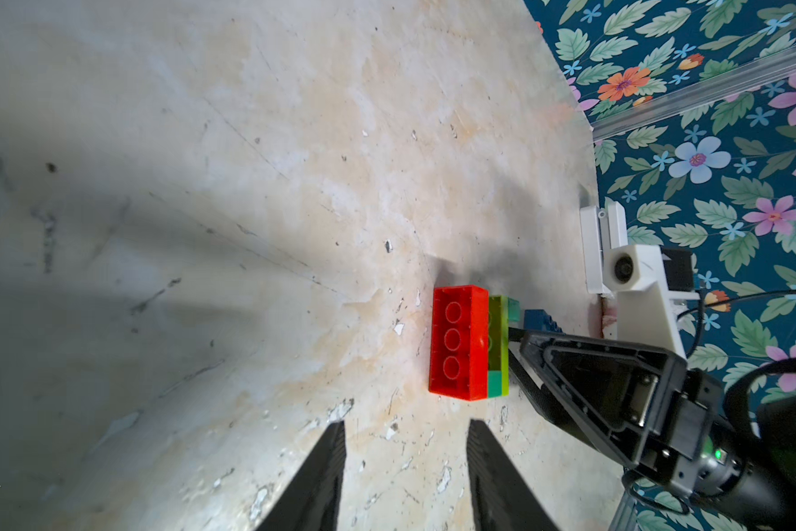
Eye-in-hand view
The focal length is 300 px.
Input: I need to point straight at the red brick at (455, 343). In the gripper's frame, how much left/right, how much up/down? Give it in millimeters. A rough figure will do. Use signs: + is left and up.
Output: -27, -36
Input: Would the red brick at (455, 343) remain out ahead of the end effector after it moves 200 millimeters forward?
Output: no
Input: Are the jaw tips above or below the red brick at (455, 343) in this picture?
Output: below
